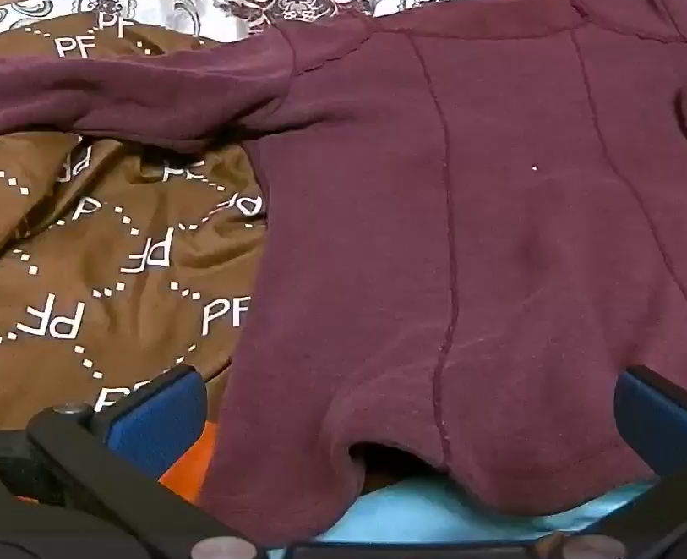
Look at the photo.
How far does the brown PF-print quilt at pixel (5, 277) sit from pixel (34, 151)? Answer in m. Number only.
0.085
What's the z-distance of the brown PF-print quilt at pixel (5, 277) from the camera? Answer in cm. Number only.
30.7
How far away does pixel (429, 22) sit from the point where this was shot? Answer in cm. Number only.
51.5
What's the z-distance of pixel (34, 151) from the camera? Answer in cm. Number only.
34.6
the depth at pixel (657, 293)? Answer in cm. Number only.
28.7
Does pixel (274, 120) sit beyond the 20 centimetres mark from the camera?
Yep
